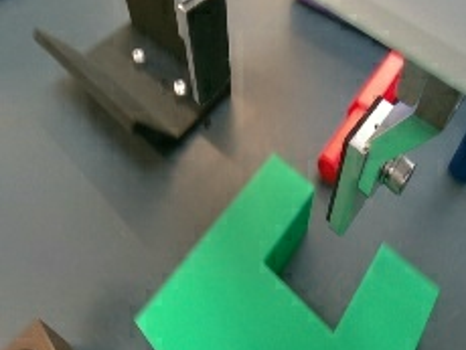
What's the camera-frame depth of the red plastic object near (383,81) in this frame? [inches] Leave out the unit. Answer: 8.9
